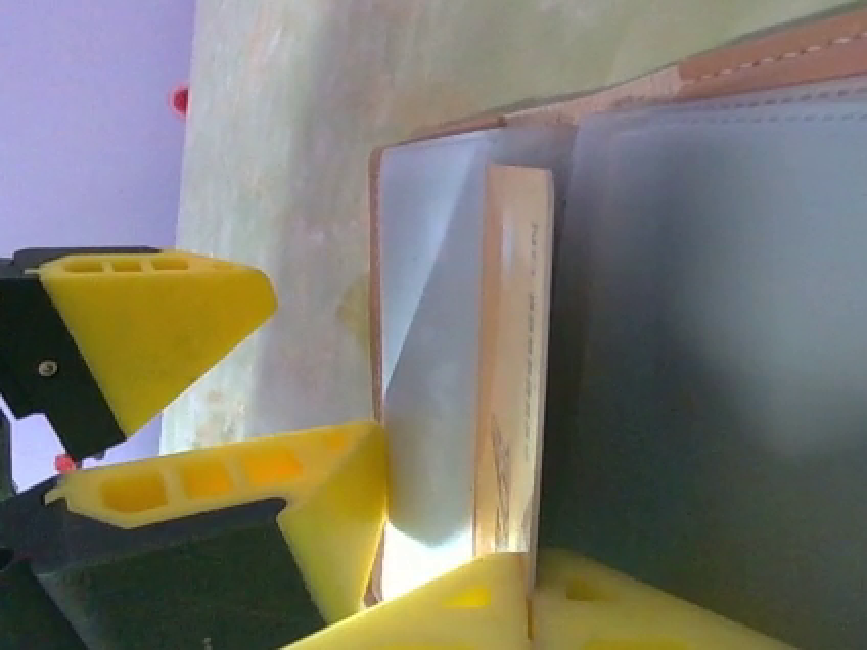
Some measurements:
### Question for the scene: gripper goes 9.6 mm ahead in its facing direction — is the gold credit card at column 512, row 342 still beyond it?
yes

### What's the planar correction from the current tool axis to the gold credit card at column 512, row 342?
2 mm left, then 21 mm up

